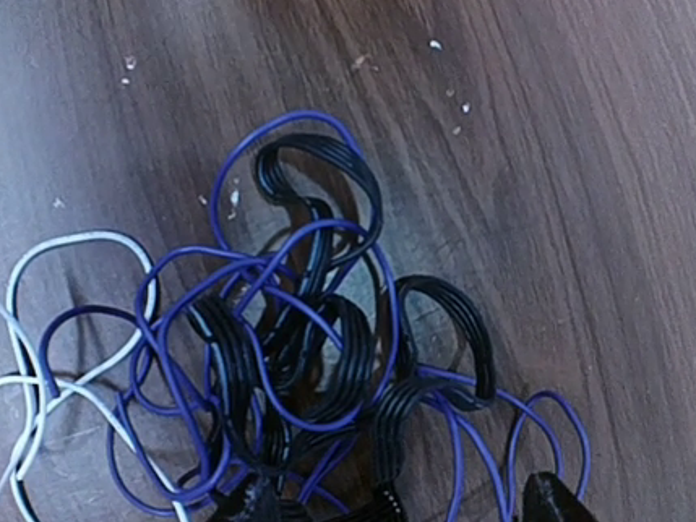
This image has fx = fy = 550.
Which is at a greater distance from the camera, the point at (190,96) or the point at (662,456)?

The point at (662,456)

Please tell me the depth of the point at (36,44) as seen from the camera.

13.5 cm

Range to the point at (468,162)?

15.7 cm

The point at (146,13) is how far from the camera?

14.1 cm

Can you tell how far the point at (333,419) is from the camera?

14.1 cm

Range to the point at (487,112)?

15.9 cm

